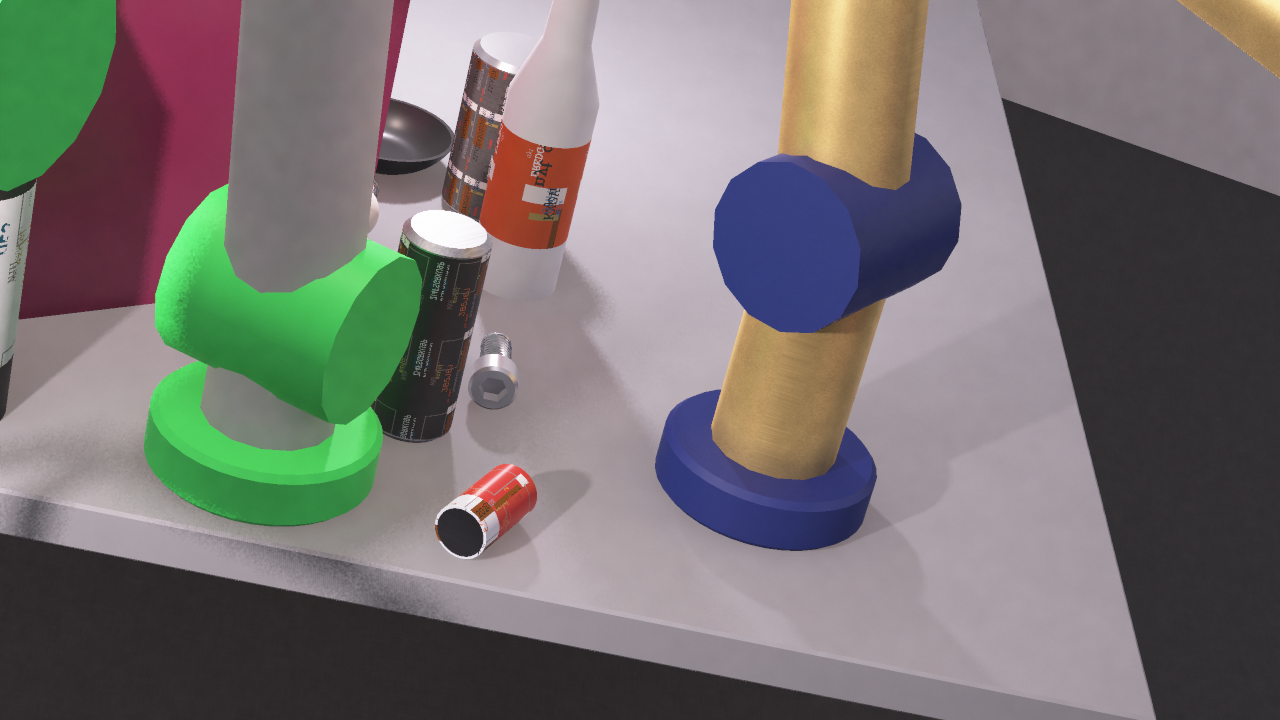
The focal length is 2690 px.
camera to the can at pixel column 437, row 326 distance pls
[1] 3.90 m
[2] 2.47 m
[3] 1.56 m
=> 3
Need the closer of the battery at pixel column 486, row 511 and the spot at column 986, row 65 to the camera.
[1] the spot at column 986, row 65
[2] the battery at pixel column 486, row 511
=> 2
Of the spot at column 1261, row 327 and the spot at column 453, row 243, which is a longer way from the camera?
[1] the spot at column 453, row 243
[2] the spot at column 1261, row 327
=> 2
